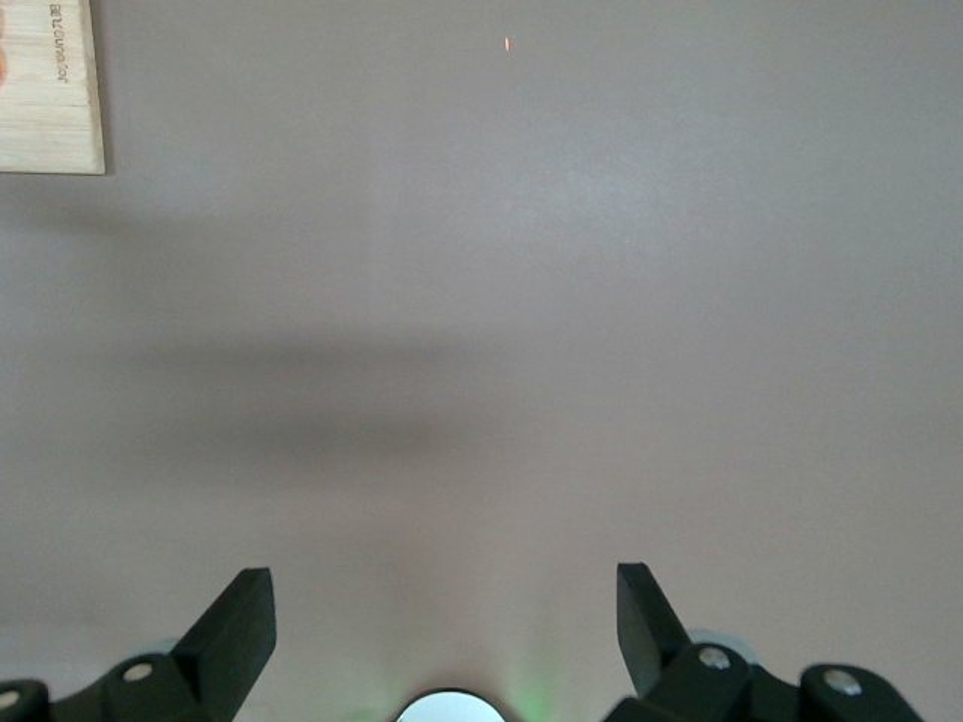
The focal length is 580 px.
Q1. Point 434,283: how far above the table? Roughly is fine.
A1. 0 centimetres

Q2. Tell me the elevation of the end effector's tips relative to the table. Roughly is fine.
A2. 48 centimetres

